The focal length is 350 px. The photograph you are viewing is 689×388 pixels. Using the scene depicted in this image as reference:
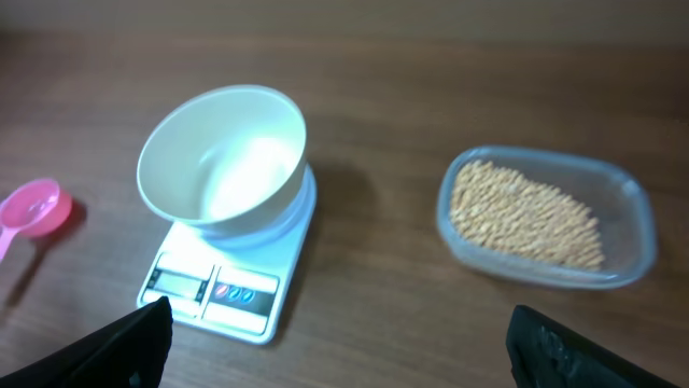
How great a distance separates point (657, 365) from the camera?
28.0 cm

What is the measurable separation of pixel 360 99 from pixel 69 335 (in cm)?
44.1

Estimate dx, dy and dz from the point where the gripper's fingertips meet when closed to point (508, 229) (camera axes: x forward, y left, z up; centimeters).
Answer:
(20.8, -14.6, 0.4)

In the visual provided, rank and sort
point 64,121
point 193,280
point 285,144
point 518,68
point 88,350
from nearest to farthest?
point 88,350 → point 193,280 → point 285,144 → point 518,68 → point 64,121

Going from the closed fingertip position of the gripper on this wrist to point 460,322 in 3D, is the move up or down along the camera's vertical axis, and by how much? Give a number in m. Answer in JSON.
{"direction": "down", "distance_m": 0.083}

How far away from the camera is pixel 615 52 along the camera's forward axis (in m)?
0.483

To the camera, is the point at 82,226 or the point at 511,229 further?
the point at 82,226

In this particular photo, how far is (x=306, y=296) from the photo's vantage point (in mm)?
350

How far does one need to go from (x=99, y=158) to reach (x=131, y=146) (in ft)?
0.158

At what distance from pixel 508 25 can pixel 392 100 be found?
20.9 centimetres

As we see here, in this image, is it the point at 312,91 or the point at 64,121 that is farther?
the point at 64,121

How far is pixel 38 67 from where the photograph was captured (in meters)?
0.670

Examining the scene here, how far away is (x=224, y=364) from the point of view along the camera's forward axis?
1.063 feet

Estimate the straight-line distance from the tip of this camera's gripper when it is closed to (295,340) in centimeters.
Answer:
25.9

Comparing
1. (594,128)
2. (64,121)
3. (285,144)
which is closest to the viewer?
(285,144)

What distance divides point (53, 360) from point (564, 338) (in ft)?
0.324

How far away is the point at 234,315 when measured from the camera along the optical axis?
33.2 cm

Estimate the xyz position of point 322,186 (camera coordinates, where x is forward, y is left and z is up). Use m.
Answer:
(0.422, 0.022, 0.008)

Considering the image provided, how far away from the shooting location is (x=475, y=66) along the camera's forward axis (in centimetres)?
50.6

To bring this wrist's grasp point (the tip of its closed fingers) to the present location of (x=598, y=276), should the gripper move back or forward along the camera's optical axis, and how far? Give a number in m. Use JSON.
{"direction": "forward", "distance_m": 0.160}

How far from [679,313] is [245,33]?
69.4 centimetres

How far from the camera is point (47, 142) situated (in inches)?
21.21

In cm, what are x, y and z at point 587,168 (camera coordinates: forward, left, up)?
(30.6, -21.8, 2.2)

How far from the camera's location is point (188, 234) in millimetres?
381

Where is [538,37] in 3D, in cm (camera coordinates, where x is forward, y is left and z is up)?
(50.8, -29.1, 22.9)

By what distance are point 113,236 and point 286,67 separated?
34.9 cm
